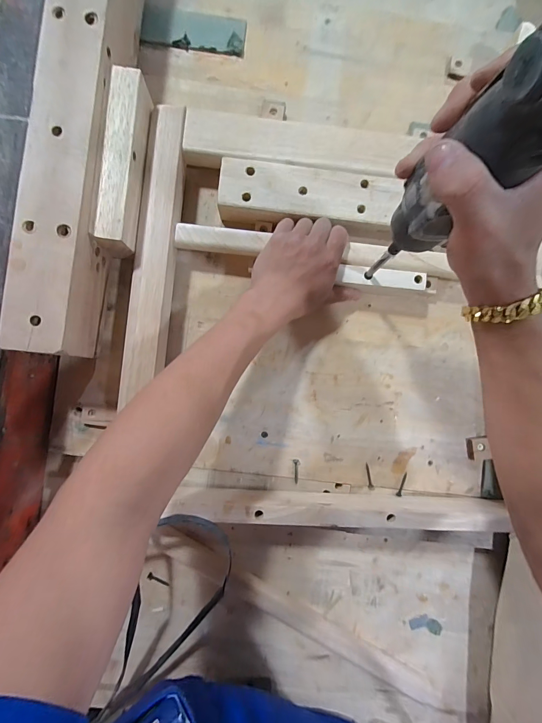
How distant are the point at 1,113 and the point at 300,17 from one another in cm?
37.1

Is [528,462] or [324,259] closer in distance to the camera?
[528,462]

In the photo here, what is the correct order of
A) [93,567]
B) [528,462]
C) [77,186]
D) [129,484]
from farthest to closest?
[77,186]
[528,462]
[129,484]
[93,567]

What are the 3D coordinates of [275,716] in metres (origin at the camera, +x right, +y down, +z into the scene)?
(0.003, 0.275, 0.260)

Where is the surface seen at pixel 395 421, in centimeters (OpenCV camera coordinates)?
(15.3, 7.4, 41.2)

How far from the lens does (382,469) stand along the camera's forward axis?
40.9 cm

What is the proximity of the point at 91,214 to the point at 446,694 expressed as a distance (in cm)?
69.0

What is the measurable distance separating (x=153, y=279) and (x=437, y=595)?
0.51 meters

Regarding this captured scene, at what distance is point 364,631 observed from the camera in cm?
41.8

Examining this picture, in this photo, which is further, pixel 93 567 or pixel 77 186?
pixel 77 186

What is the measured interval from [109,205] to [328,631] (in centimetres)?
53.6

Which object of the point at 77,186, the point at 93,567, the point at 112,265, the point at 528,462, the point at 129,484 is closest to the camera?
the point at 93,567

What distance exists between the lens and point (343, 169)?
0.38m

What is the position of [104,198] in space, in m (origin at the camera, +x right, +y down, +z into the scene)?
(-0.166, -0.162, 0.334)

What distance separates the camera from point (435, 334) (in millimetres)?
418

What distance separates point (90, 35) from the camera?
32.6 cm

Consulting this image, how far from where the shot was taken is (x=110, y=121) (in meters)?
0.34

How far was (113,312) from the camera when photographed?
1.310 ft

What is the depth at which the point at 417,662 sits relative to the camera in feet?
1.37

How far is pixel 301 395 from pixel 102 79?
387 mm

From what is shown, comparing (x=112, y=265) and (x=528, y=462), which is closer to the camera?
(x=528, y=462)

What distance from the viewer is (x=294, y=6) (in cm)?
42.7

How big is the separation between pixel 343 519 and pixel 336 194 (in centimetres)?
35.8
